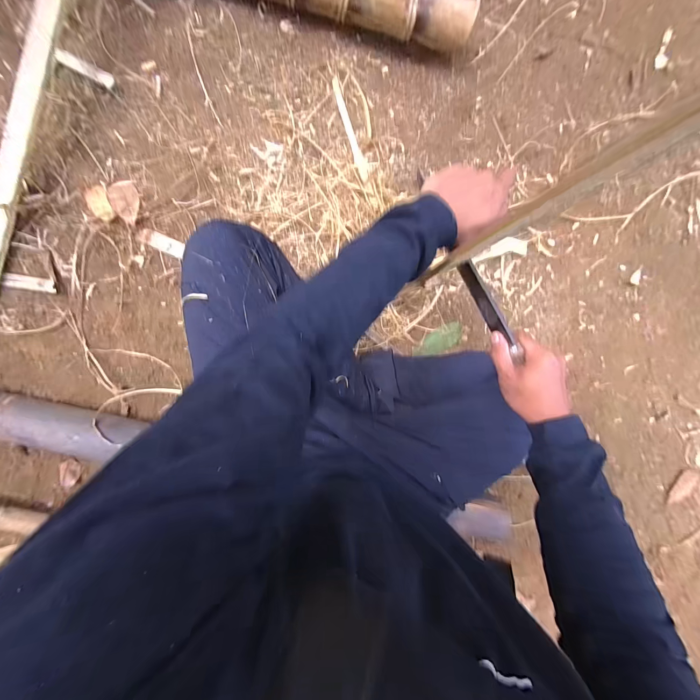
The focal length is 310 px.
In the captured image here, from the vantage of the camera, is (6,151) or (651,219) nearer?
(6,151)

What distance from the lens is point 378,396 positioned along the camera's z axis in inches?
21.81

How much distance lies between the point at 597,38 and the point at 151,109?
93.7cm

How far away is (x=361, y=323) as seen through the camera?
30.3 cm

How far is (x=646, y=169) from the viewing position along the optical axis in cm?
67.4

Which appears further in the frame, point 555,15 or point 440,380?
point 555,15

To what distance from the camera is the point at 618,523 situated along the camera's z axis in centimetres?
32.5

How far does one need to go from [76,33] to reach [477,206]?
84.9cm

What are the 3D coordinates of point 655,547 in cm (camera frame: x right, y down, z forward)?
(71.9, 46.4, 73.0)

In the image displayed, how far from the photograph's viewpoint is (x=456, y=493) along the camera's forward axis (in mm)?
504

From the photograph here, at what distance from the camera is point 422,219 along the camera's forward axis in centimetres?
30.4

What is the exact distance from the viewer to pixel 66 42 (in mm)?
595

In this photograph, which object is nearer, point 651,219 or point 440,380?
point 440,380

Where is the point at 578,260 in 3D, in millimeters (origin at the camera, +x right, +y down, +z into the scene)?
(501, -197, 681)

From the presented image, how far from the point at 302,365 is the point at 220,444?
0.323 feet

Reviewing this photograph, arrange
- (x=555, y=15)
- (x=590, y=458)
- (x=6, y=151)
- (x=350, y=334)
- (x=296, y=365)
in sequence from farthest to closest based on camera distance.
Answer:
(x=555, y=15) > (x=6, y=151) > (x=590, y=458) > (x=350, y=334) > (x=296, y=365)

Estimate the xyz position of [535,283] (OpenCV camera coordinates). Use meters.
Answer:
(0.407, -0.145, 0.679)

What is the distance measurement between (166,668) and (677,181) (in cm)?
106.7

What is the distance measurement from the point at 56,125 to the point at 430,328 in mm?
844

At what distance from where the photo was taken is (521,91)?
655 millimetres

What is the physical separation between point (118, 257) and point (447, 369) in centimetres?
69.6

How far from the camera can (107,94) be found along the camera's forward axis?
61.2 centimetres

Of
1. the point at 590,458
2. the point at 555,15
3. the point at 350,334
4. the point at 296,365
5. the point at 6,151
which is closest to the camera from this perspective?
the point at 296,365
